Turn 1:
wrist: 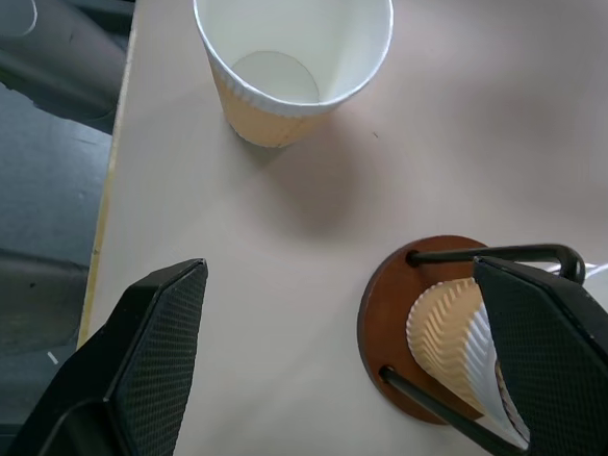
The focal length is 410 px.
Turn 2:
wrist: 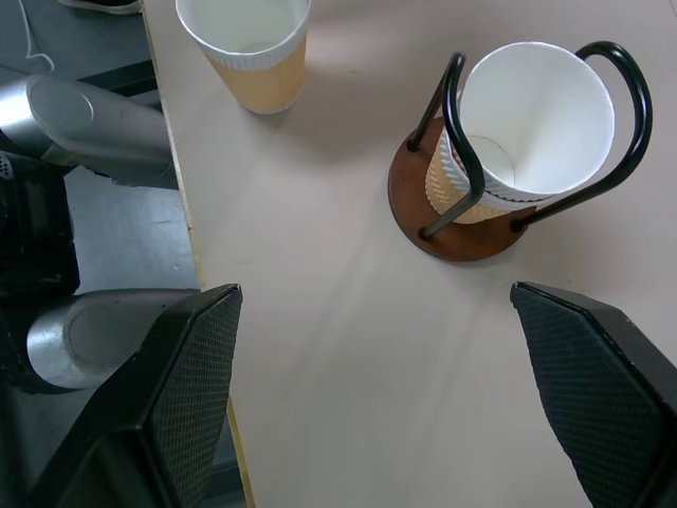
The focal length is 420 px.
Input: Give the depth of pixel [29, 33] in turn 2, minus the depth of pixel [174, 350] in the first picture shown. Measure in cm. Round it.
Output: 98 cm
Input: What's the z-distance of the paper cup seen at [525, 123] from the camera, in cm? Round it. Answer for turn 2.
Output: 24 cm
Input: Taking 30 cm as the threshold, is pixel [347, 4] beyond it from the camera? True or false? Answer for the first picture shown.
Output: False
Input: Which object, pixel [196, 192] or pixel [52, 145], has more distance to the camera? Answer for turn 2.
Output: Pixel [52, 145]
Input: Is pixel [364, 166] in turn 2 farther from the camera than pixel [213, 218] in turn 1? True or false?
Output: True
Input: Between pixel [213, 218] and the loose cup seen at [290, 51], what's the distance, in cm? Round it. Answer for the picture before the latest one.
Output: 10 cm
